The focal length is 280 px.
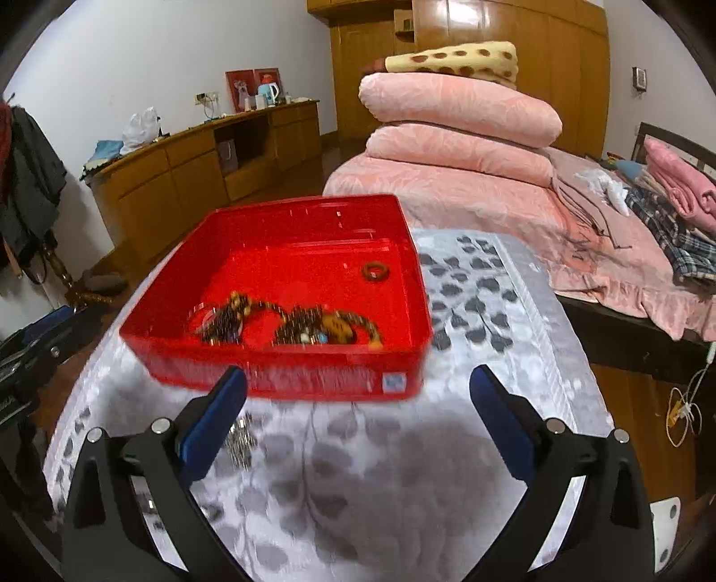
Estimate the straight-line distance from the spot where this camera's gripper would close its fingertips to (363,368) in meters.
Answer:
0.03

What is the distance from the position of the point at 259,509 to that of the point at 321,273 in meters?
0.25

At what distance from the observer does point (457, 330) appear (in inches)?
9.39

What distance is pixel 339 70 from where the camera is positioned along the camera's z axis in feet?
9.46

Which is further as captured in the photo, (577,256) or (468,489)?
(577,256)

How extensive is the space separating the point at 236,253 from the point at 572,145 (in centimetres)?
344.5

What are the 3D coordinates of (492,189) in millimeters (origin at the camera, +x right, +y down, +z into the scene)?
(371, -289, 661)

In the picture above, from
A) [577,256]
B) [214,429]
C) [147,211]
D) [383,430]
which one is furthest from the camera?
[147,211]

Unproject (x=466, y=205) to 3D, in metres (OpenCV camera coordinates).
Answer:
(0.264, -0.218, 0.619)

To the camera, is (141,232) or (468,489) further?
(141,232)

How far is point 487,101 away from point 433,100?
0.529 feet

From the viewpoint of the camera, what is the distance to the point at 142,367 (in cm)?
21.3

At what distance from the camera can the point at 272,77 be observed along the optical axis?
6.739 ft

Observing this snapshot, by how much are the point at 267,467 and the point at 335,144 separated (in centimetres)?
359.8

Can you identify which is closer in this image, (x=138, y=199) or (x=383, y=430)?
(x=383, y=430)

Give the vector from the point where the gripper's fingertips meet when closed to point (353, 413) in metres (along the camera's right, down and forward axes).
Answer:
(-0.005, 0.050, 0.057)

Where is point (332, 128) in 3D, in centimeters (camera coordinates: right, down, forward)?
(-37.9, -234.1, 338.1)

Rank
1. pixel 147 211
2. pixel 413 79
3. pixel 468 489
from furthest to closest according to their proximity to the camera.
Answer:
pixel 147 211 > pixel 413 79 > pixel 468 489

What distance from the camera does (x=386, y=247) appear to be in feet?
1.13

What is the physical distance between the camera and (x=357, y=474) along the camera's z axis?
0.495 feet

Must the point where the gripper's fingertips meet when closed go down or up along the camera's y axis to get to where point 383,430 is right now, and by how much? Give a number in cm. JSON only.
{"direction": "down", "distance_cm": 5.9}

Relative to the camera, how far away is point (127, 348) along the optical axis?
0.751 feet

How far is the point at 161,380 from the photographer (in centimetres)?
19.3

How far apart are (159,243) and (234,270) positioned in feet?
4.56

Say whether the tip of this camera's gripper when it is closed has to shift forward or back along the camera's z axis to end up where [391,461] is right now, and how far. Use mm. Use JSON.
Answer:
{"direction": "forward", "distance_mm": 27}

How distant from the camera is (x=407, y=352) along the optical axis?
14.9 cm

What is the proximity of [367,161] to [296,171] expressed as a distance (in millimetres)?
1684
